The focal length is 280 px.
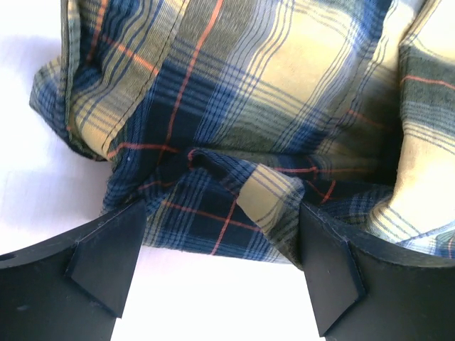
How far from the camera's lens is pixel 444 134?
0.484 feet

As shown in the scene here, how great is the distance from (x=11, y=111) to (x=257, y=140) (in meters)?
0.12

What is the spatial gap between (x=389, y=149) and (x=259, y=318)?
0.17 m

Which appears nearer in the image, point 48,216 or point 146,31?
point 146,31

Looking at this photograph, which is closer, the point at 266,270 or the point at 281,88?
the point at 281,88

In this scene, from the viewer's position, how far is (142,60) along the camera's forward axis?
0.11 meters

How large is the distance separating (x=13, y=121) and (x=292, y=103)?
0.13 meters

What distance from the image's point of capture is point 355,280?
78mm

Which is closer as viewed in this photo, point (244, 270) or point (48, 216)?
point (48, 216)

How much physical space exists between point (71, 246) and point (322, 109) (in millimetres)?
142

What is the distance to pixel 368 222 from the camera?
0.14 metres

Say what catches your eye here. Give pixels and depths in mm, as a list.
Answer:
- shirt (249, 85): 134 mm

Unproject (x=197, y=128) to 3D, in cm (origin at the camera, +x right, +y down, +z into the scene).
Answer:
(-1.5, -2.2, 13.5)

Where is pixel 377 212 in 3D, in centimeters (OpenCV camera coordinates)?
(7.6, 2.0, 14.2)

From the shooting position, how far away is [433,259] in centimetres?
6.9

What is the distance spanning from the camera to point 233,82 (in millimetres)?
130

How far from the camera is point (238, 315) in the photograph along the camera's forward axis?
0.22 meters

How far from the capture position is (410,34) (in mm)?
166
